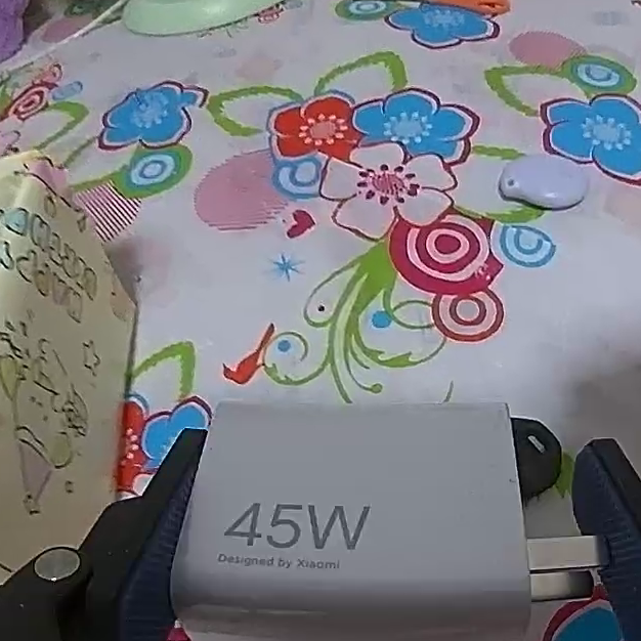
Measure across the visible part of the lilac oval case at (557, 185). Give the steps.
Real span ≈ 4.4 cm
Edge pixels: (502, 171), (587, 193)
Span in the image = √((587 − 502)² + (193 − 171)²) = 88 px
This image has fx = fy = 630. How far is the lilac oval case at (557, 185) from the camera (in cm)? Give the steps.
Depth = focal length × real span / span in the image = 630 × 4.4 / 88 = 31.5 cm
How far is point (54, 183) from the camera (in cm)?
20.3
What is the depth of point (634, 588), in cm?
7.5
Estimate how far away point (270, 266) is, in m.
0.287
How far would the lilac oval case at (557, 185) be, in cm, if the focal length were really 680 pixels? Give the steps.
Depth = focal length × real span / span in the image = 680 × 4.4 / 88 = 34.0 cm
